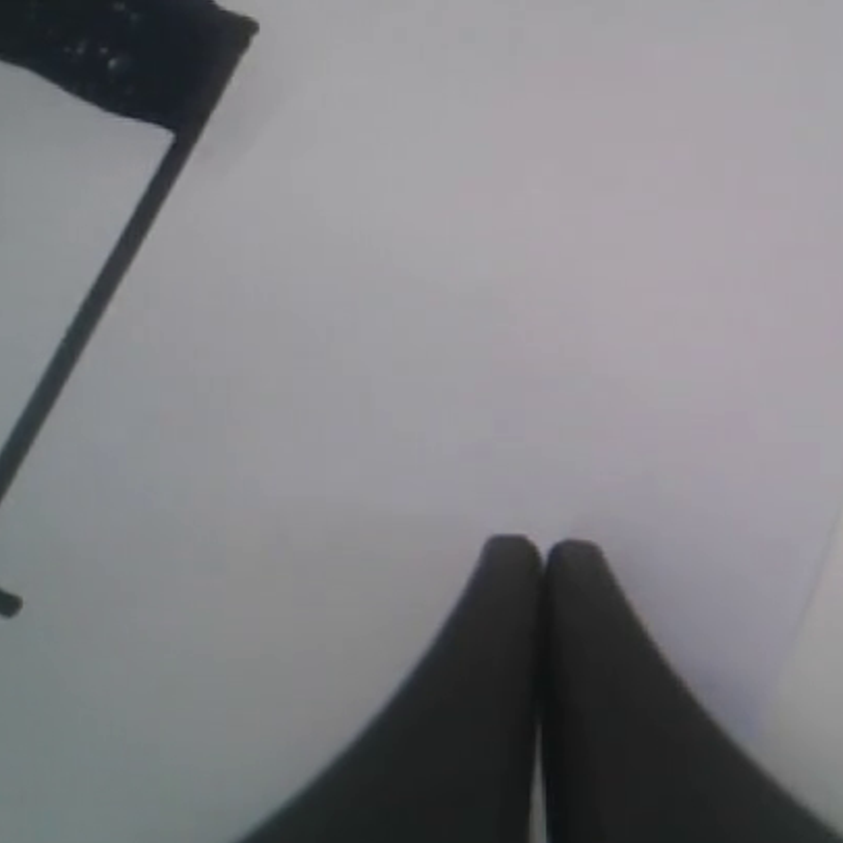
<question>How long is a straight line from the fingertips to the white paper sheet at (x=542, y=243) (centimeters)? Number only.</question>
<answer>5.9</answer>
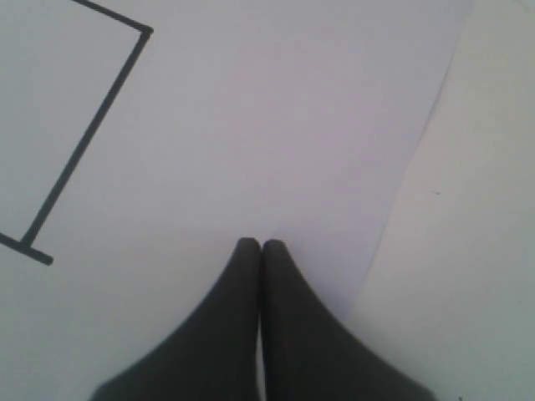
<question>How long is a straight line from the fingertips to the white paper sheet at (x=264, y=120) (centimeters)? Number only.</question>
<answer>5.8</answer>
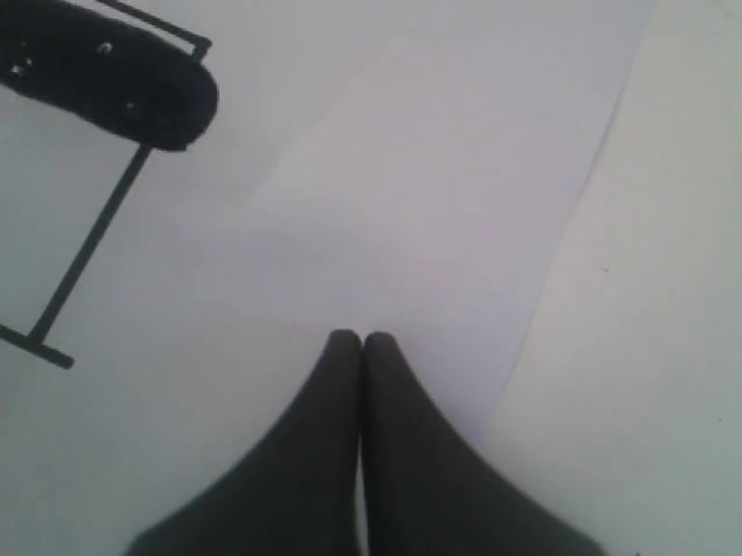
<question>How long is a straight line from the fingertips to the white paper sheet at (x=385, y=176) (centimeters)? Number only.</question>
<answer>5.6</answer>
